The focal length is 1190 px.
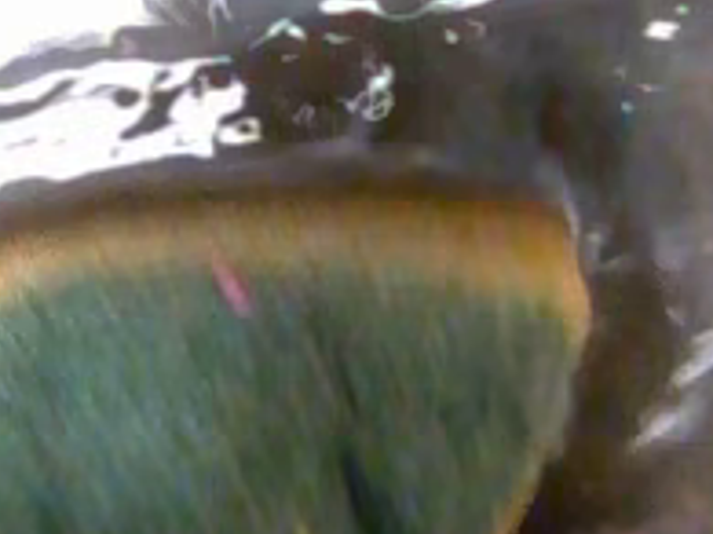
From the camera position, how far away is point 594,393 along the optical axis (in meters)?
0.104

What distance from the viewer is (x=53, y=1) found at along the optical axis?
0.318ft

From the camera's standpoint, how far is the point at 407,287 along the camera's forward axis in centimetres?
9.2

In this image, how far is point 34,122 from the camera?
9.9 centimetres

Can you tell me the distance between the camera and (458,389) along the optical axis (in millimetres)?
92

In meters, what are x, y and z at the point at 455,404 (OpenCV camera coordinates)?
(0.007, 0.010, 0.092)

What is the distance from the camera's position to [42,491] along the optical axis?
0.289 feet

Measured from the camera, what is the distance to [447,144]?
98 mm

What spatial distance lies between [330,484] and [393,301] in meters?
0.014

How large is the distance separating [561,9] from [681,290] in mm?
26

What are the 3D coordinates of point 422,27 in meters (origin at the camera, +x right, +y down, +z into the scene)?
(0.005, -0.020, 0.098)

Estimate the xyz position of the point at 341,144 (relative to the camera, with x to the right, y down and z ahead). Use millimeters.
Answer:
(-1, -10, 98)

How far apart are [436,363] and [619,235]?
2.1cm

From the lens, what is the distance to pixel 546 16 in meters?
0.099

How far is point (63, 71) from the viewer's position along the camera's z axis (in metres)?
0.098
